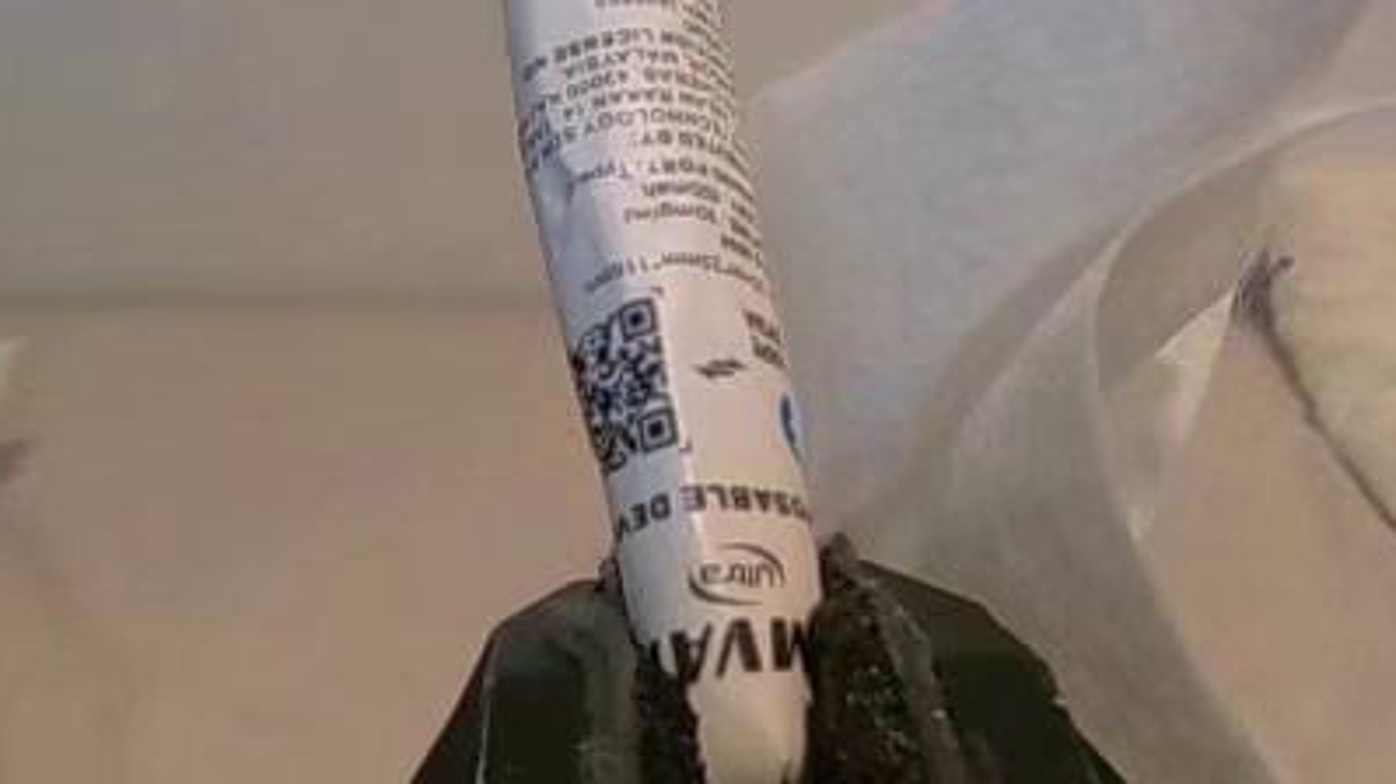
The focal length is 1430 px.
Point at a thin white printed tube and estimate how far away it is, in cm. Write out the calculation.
Pixel: (642, 180)
Edge pixels: (557, 304), (764, 267)
Size in pixels = sqrt((764 - 557)^2 + (304 - 267)^2) = 210 px
True size ≈ 1.5 cm
Distance from the camera = focal length * true size / size in pixels = 1430 * 1.5 / 210 = 10.2 cm
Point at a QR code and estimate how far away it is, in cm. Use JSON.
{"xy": [617, 355], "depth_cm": 9.7}
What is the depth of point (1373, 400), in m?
0.789
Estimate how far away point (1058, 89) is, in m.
0.121
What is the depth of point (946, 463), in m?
0.116
